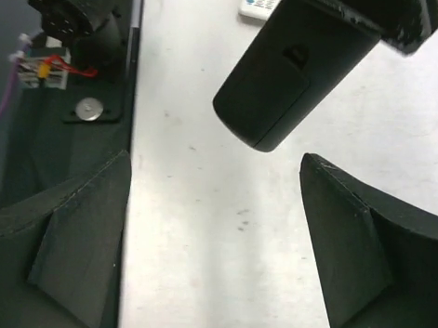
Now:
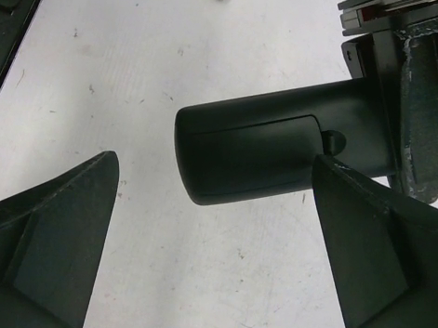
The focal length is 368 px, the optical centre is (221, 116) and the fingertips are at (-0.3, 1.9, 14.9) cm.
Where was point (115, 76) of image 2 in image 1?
[206, 130]
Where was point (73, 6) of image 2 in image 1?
[157, 95]
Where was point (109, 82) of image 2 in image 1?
[202, 137]
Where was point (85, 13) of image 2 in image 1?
[167, 96]
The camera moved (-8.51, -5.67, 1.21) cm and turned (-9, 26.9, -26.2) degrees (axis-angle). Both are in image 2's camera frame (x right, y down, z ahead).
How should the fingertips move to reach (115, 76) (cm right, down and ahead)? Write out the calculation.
Same point in image 1: (206, 130)
Lens distortion: small
With the camera's turn undone = (206, 130) rotated by (9, -26.9, 26.2) degrees = (29, 18)
Disparity in x = 29 - 115 = -86 px
Pixels from centre = 29 - 221 = -192 px
Depth = (focal length * move right - pixels from centre * move ahead) / disparity = (368 * (-8.51) - (-192) * 1.21) / (-86) = (-3131.68 - (-232.32)) / (-86) = -2899.36 / (-86) = 33.7 cm
Right of the camera = (x - centre x) * depth / focal length = (115 - 221) * 33.7 / 368 = -9.7 cm
Down from the camera = (y - centre y) * depth / focal length = (76 - 116) * 33.7 / 368 = -3.7 cm
From the fingertips = (right, down, depth) - fingertips = (-9.7, -3.7, 33.7) - (-0.3, 1.9, 14.9) = (-9.4, -5.6, 18.8) cm
Between the fingers? no
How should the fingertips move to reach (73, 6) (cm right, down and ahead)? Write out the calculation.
Same point in image 1: (157, 95)
Lens distortion: small
With the camera's turn undone = (157, 95) rotated by (9, -26.9, 26.2) degrees = (-15, -53)
Disparity in x = -15 - 73 = -88 px
Pixels from centre = -15 - 221 = -236 px
Depth = (focal length * move right - pixels from centre * move ahead) / disparity = (368 * (-8.51) - (-236) * 1.21) / (-88) = (-3131.68 - (-285.56)) / (-88) = -2846.12 / (-88) = 32.3 cm
Right of the camera ≈ -13.1 cm
Down from the camera ≈ -9.8 cm
From the fingertips = (right, down, depth) - fingertips = (-13.1, -9.8, 32.3) - (-0.3, 1.9, 14.9) = (-12.8, -11.7, 17.4) cm
Between the fingers? no
